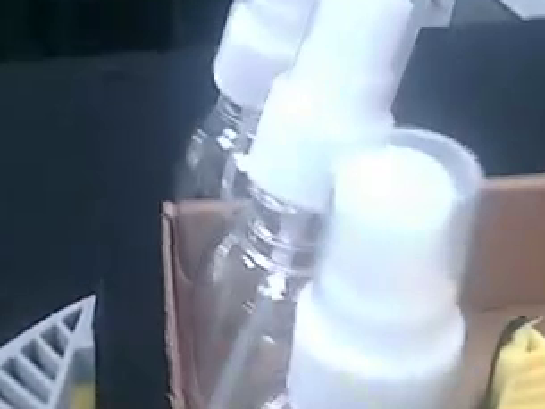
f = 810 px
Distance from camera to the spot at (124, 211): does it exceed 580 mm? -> no
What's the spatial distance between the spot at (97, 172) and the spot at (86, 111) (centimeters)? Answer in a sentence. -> A straight line from the spot at (97, 172) to the spot at (86, 111) would be 5.2 cm long.
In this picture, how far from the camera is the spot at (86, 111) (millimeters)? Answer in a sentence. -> Along the camera's viewing axis, the spot at (86, 111) is 385 mm out.
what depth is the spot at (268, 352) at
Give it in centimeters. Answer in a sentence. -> Relative to the camera, the spot at (268, 352) sits at a depth of 16.7 cm.
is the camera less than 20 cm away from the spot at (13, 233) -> no
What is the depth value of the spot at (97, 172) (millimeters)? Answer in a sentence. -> The spot at (97, 172) has a depth from the camera of 345 mm.
